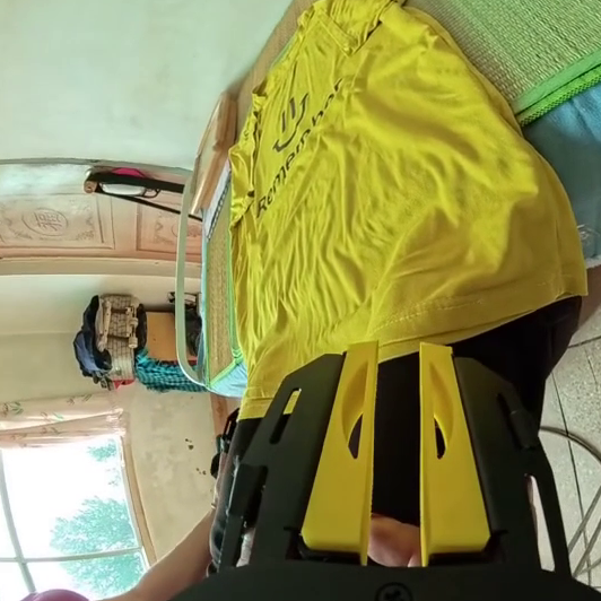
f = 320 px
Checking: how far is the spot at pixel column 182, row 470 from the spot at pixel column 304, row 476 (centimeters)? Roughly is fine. around 315 cm
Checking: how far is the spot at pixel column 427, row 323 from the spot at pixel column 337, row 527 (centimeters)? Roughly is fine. around 17 cm
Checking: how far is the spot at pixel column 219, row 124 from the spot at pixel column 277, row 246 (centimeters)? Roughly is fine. around 69 cm
